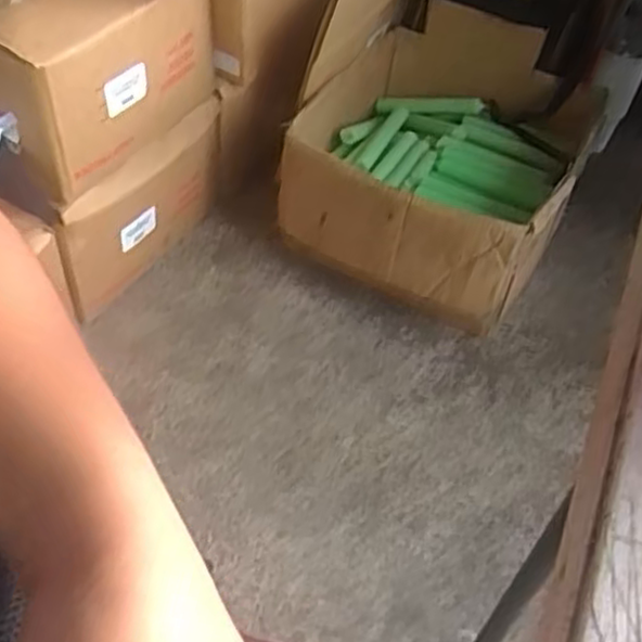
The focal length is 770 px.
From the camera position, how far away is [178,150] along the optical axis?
1.20 metres

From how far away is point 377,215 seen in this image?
114.9 cm

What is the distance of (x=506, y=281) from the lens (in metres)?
1.16

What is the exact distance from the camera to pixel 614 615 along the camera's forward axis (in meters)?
0.25

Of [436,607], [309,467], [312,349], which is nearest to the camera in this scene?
[436,607]

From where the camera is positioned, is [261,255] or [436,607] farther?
[261,255]

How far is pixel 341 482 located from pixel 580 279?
0.75 metres

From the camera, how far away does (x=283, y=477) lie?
3.468ft

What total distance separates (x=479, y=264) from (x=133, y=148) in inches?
20.77

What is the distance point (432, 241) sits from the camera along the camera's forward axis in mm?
1134

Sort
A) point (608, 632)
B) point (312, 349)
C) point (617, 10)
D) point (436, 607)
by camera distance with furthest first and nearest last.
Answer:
1. point (617, 10)
2. point (312, 349)
3. point (436, 607)
4. point (608, 632)

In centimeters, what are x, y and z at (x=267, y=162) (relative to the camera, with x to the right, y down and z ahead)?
(-11.3, -33.2, 159.9)

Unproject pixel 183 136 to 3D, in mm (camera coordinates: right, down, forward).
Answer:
(-216, -290, 1197)

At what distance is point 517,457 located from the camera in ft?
3.71

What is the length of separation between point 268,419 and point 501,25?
0.78m

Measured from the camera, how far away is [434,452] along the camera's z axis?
112.6 cm

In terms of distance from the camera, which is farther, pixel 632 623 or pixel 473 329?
pixel 473 329

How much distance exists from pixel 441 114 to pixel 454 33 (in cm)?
14.3

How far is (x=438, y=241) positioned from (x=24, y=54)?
606 millimetres

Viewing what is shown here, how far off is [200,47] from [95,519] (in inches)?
40.73

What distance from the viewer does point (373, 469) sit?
110.2 centimetres

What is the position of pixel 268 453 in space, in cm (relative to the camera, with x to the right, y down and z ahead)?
(-7.2, 18.1, 105.7)

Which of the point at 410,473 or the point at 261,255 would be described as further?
the point at 261,255
